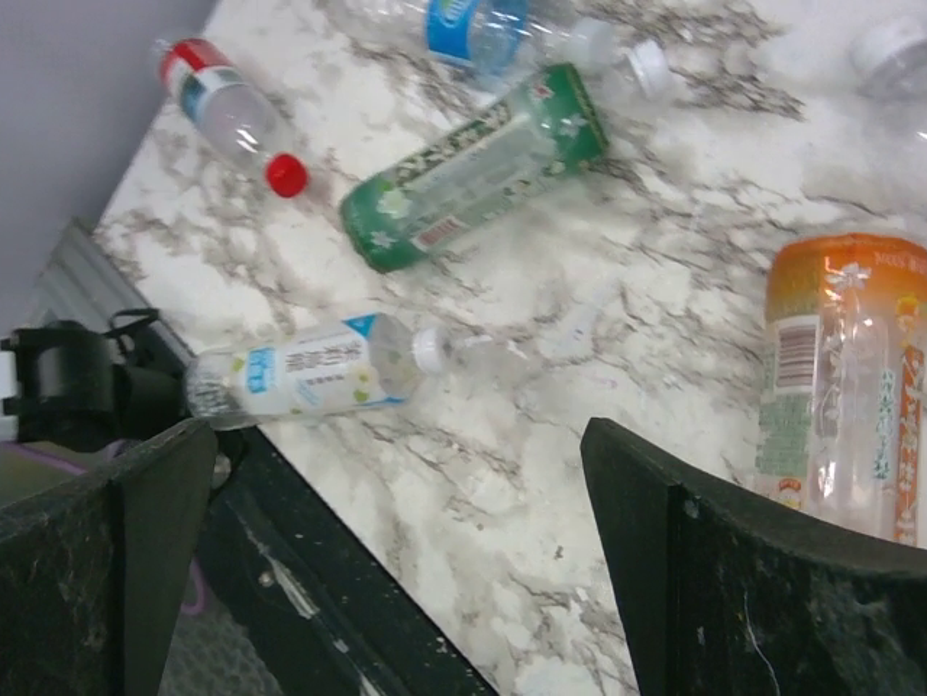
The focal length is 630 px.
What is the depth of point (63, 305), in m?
0.688
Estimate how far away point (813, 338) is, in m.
0.270
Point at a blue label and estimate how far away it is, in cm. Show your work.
Position in the image: (493, 39)
Edges: (426, 36), (520, 36)
Size in pixels = 520 - 426 = 94 px
Real size: about 6.2 cm
Distance = focal length * real size / size in pixels = 630 * 6.2 / 94 = 41.6 cm
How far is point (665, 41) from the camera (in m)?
0.394
